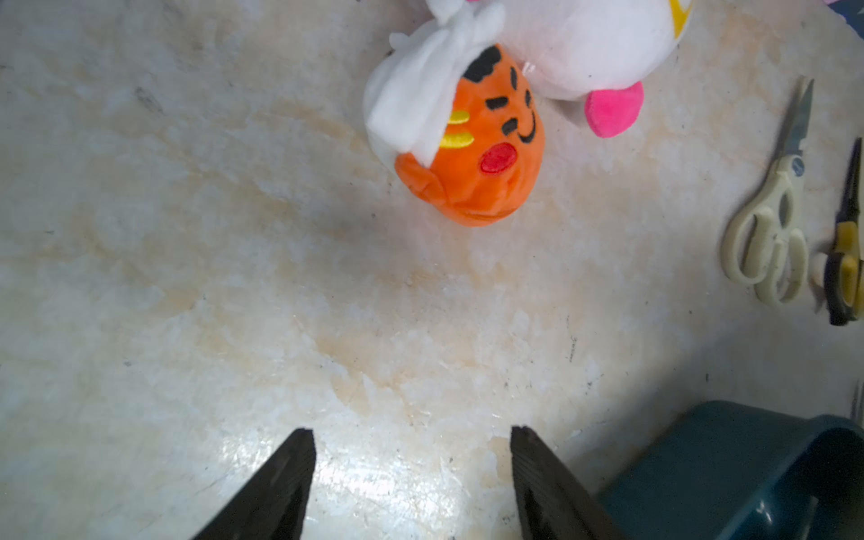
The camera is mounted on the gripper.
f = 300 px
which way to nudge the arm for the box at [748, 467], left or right Right.
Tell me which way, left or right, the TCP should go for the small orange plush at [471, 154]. Right.
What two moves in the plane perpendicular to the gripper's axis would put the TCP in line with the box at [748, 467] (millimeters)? Right: 182 mm / down: 76 mm.
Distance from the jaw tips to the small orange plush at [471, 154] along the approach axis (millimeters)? 76 mm.
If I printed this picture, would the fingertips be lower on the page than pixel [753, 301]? Yes.
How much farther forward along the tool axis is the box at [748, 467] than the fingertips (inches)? 1.6 in.
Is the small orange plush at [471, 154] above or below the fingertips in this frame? Above.
